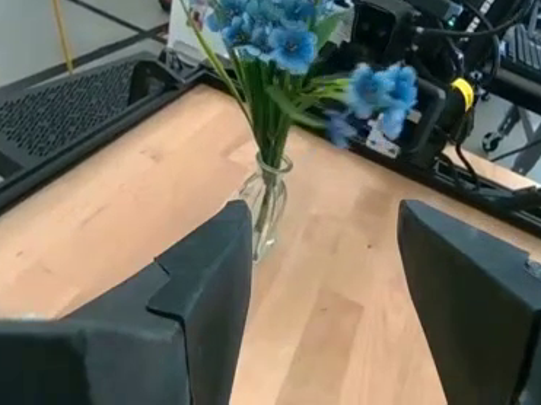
Prompt: How far are you from the bloom located at [293, 41]? Measure from the fingertips. Use centimetres. Roughly is fine. Say it as you would aloud.
Response: Twenty-four centimetres

